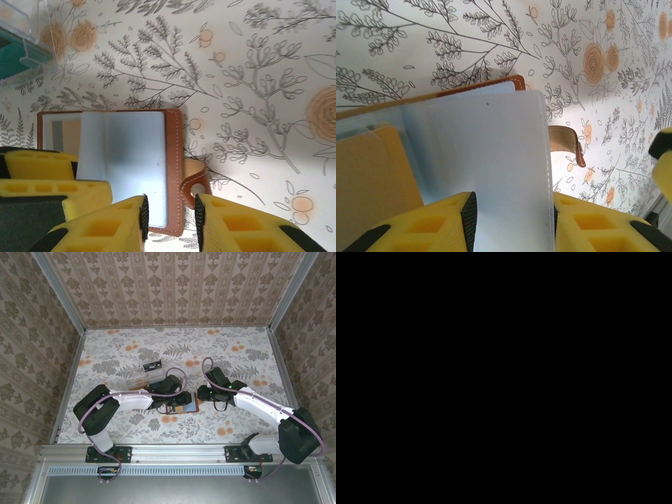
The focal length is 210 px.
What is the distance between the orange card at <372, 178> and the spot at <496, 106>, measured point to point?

Around 5.3 centimeters

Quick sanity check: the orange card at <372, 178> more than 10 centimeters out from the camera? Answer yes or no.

No

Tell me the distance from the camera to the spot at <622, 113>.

Around 25.2 centimeters

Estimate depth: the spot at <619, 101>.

Around 24.3 centimeters

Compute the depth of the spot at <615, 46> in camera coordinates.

Around 22.5 centimeters

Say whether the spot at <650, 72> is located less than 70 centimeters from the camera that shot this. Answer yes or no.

Yes

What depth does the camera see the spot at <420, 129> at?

Around 9.5 centimeters

